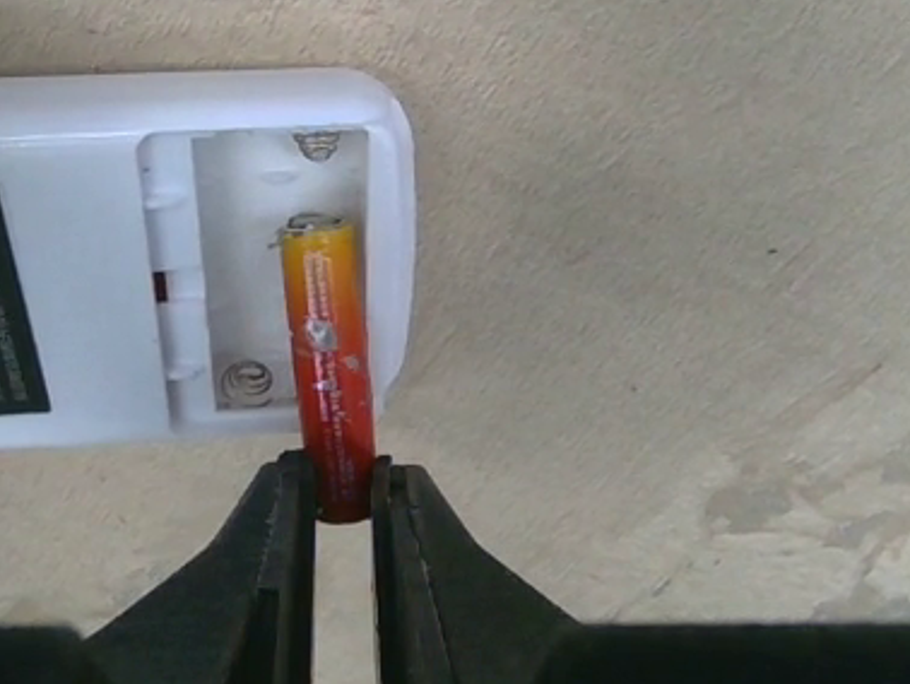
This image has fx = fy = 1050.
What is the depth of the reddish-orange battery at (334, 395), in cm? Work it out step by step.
Actual size: about 4.3 cm
Edges: (315, 215), (348, 522)
Apparent size = sqrt((348 - 315)^2 + (522 - 215)^2) = 309 px
Depth = focal length * actual size / apparent size = 1050 * 4.3 / 309 = 14.6 cm
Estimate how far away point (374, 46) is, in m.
0.142
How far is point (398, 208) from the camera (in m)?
0.139
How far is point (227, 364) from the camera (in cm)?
14.7
